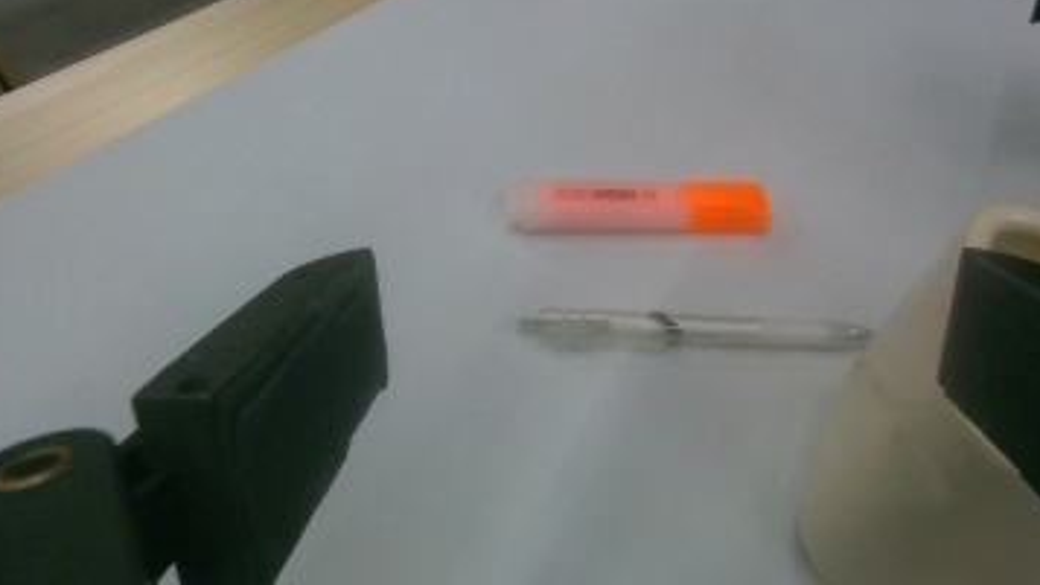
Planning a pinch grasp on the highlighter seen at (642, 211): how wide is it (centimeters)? roughly 2.3 cm
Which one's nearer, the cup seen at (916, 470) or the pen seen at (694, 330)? the cup
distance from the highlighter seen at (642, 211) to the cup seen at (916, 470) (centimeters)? roughly 16.2 cm
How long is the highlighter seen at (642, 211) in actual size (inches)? roughly 4.6 in
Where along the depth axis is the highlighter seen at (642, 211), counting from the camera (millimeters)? roughly 280 mm
